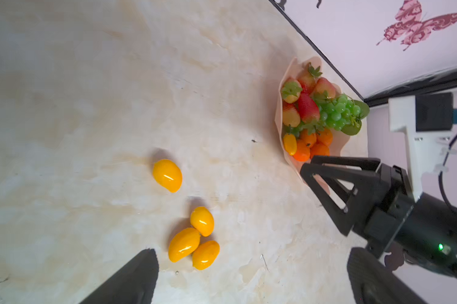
Question: what sideways move puts the gripper in line with the peach-pink fruit bowl seen at <280, 120>?
Answer: Right: 5.1 cm.

Question: What distance is the peach-pink fruit bowl seen at <280, 120> from the camera at?
Answer: 33.2 cm.

